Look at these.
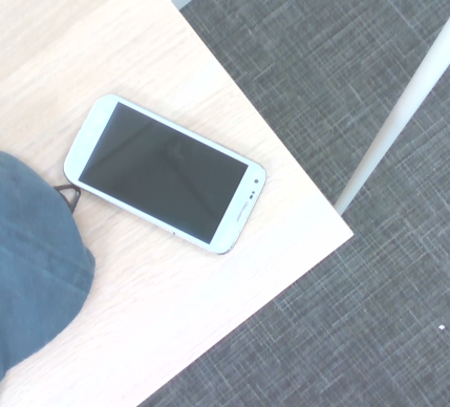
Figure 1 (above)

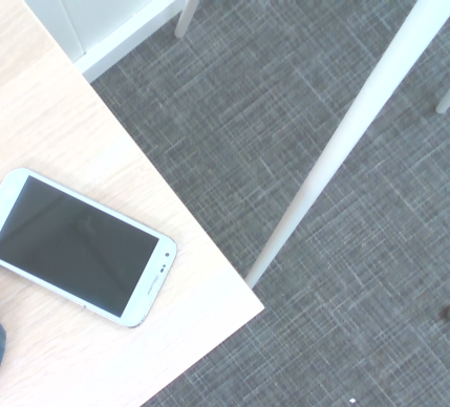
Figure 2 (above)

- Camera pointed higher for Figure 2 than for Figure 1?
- Yes
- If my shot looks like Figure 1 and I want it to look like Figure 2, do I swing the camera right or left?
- Right
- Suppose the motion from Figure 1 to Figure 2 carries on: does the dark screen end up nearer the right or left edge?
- Left
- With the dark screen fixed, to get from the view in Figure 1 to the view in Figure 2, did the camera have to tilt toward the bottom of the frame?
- No
